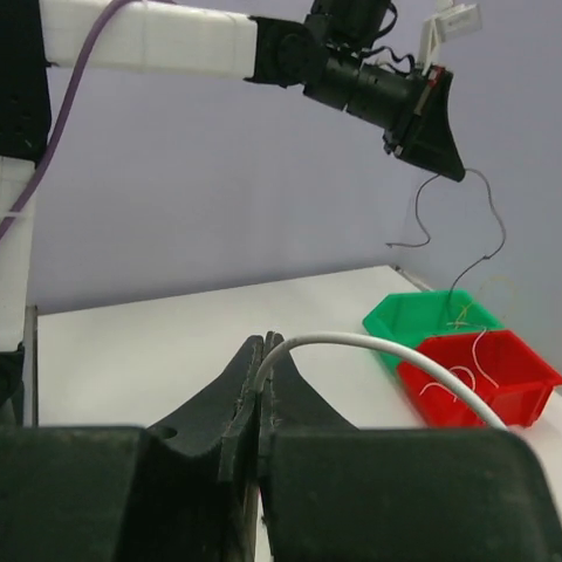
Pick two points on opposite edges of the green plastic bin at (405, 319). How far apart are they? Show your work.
True span ≈ 19.5 cm
Edge pixels: (363, 323), (491, 315)
Apparent span = √((491 − 363)² + (323 − 315)²) = 128 px
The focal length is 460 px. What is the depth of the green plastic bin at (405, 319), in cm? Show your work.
Distance from the camera = focal length × true span ÷ apparent span = 460 × 19.5 ÷ 128 = 70.1 cm
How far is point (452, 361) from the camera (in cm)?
67.6
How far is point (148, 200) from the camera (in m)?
0.762
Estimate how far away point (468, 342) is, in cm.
66.8
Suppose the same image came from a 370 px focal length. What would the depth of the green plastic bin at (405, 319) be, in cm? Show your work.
Distance from the camera = focal length × true span ÷ apparent span = 370 × 19.5 ÷ 128 = 56.4 cm
